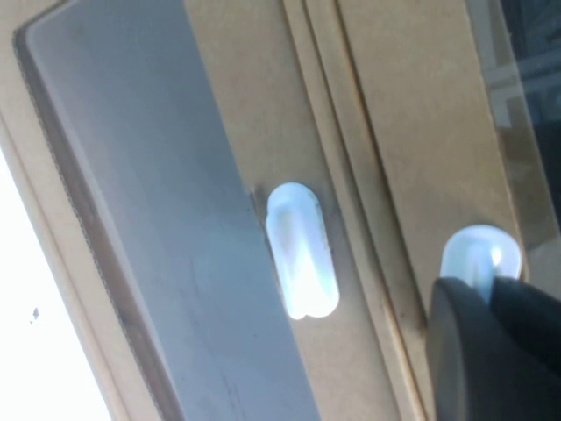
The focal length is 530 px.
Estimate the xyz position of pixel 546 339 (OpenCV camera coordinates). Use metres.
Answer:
(0.046, 0.021, 0.089)

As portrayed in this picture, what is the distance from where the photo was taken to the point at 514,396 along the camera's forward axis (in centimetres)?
7.0

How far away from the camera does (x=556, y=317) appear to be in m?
0.093

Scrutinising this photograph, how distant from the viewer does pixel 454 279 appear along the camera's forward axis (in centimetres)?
11.5

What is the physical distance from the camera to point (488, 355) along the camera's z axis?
8.1cm

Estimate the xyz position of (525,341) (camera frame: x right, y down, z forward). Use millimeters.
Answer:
(42, 21, 89)

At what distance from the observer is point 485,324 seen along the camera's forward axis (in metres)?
0.091

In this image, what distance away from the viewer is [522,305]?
0.099m

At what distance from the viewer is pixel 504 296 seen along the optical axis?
10.4cm

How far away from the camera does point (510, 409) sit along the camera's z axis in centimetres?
6.6

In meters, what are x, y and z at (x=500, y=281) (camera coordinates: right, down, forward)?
(0.047, 0.014, 0.110)

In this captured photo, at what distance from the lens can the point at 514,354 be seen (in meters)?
0.081
